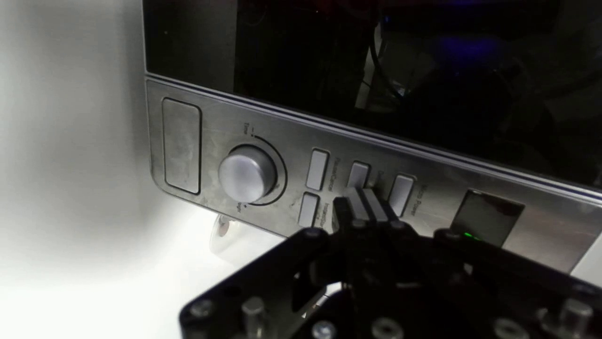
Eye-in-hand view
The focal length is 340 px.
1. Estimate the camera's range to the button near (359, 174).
approximately 173 millimeters
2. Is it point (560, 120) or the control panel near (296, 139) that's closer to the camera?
point (560, 120)
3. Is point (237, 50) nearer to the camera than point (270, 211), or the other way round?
point (237, 50)
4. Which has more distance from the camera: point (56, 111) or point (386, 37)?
point (56, 111)
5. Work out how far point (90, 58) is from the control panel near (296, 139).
approximately 114 millimeters
